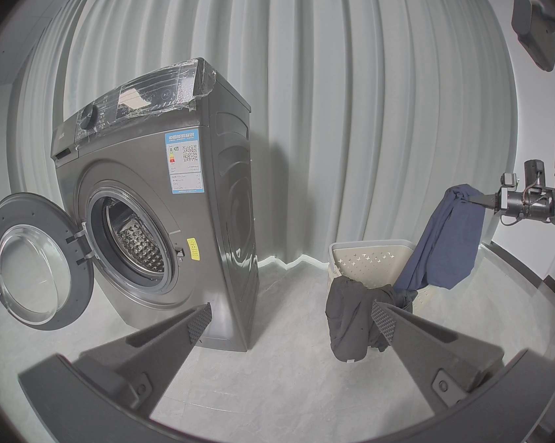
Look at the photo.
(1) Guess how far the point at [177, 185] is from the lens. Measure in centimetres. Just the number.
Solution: 28.6
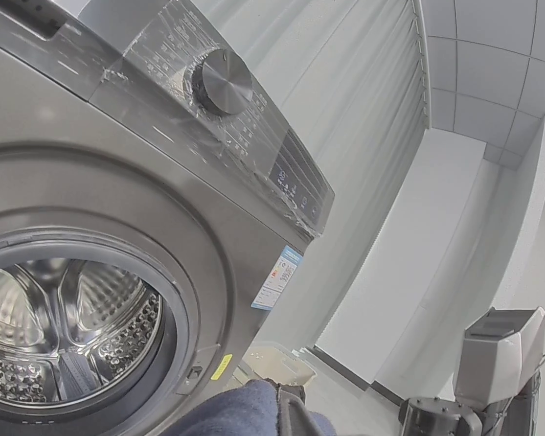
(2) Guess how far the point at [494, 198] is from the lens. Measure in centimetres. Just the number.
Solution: 220.6
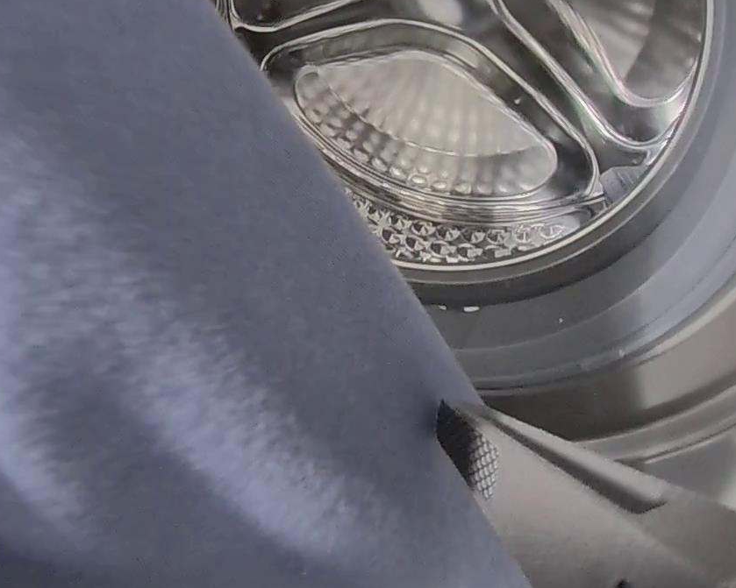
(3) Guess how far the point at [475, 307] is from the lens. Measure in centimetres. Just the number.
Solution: 28.3
